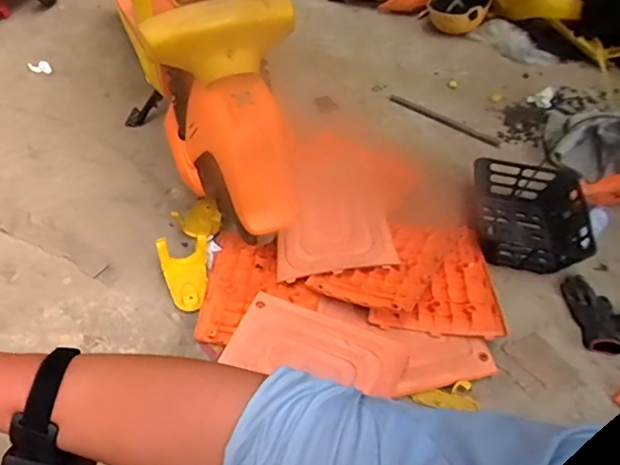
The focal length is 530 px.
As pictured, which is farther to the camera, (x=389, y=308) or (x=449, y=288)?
(x=449, y=288)

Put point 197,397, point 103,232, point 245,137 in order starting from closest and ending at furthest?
point 197,397 → point 245,137 → point 103,232

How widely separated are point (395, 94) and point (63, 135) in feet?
4.564

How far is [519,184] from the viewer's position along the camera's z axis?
1.745m

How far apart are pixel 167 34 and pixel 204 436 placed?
0.849 metres

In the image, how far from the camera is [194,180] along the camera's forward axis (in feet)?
4.037

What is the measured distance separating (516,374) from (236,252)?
71.7cm

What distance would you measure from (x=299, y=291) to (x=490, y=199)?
0.785 meters

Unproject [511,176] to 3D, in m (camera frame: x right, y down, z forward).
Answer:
(0.641, -0.178, 1.744)

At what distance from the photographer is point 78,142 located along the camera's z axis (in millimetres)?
1652

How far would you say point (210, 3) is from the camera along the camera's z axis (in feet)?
3.473

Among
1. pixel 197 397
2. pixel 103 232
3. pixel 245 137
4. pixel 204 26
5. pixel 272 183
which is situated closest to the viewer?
pixel 197 397

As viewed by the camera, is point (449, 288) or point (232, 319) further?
point (449, 288)

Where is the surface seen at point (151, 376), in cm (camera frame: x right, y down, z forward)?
(-12.1, 11.0, 39.7)

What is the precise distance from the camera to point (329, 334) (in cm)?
112.9

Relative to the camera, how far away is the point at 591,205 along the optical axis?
1719 millimetres

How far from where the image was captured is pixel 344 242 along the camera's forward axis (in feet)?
4.288

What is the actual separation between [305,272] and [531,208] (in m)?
0.851

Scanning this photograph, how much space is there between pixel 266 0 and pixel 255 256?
611 millimetres

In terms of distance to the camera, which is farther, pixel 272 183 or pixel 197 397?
pixel 272 183

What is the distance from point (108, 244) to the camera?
136.0 cm

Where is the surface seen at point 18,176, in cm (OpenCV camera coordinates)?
(-85.1, -16.5, 148.6)

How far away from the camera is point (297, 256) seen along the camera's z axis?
50.41 inches
